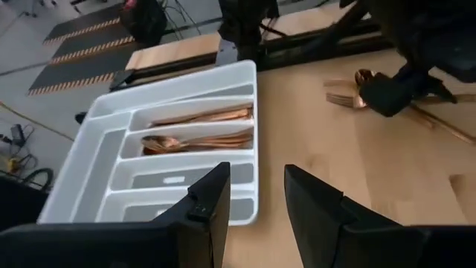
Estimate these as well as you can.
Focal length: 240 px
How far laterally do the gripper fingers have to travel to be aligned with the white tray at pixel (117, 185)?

225 mm left

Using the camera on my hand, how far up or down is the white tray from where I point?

169 mm down

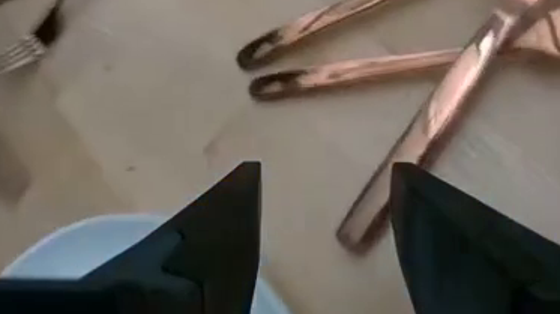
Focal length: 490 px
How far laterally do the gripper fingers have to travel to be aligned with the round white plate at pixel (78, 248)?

102 mm left

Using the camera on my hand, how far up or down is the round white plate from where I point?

86 mm down

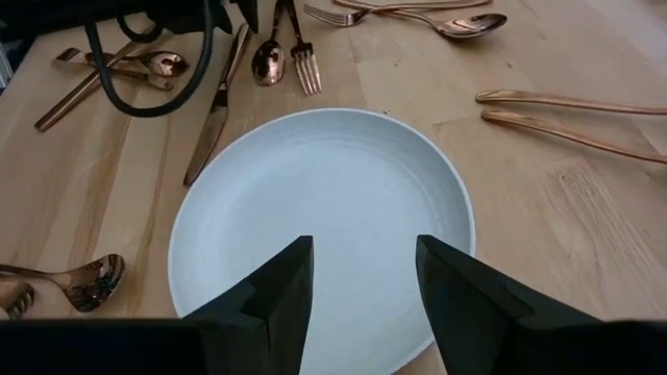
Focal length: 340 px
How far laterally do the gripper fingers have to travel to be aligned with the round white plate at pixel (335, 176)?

10 mm left

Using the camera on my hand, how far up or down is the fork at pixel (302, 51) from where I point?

66 mm up

